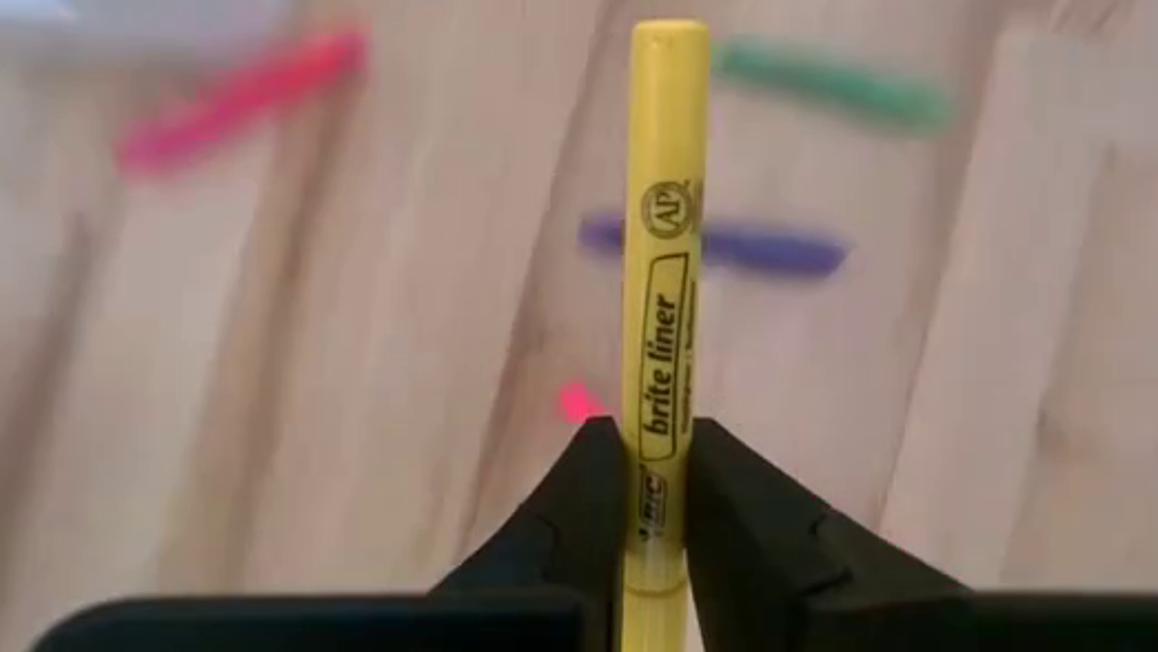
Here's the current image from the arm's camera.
Relative to the hot-pink marker at pixel (262, 89), tell me if the yellow marker at pixel (671, 41) is right or left in the image.
right
Given that the green marker at pixel (892, 100) won't move, must the hot-pink marker at pixel (262, 89) go left or right to reach it?
right
Robot gripper fingers open to 3 centimetres: is the hot-pink marker at pixel (262, 89) narrow enough to fit between them?
Yes
Which is it for the hot-pink marker at pixel (262, 89) to reach the yellow marker at pixel (671, 41): farther from the camera, or closer to it?
closer
With the yellow marker at pixel (671, 41) as the destination, does the green marker at pixel (892, 100) travel closer to the camera or farther from the camera?
closer
